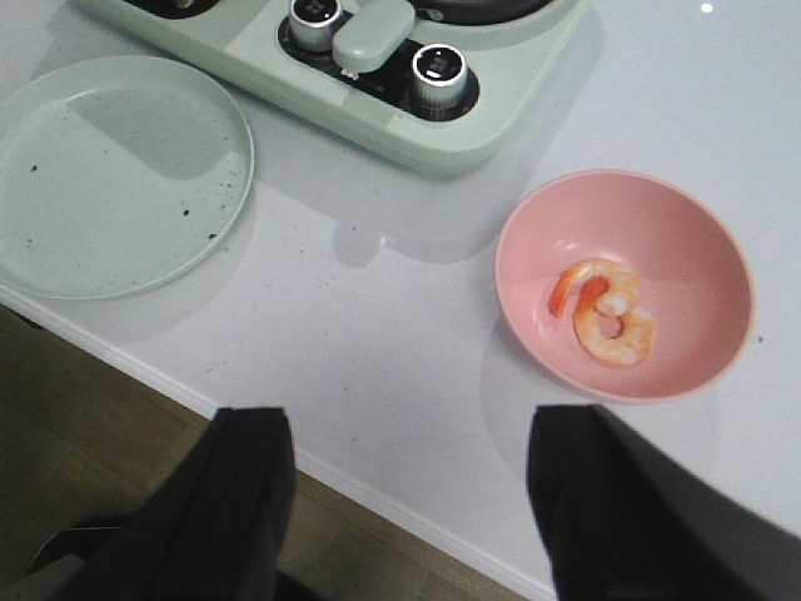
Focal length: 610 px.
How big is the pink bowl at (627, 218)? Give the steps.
Physical size ≈ 13.2 cm
Edges: (531, 194), (715, 377)
Apparent size = √((715 − 531)² + (377 − 194)²) = 260 px
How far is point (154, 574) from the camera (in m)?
0.073
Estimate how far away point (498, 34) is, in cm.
39.3
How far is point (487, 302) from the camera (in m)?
0.382
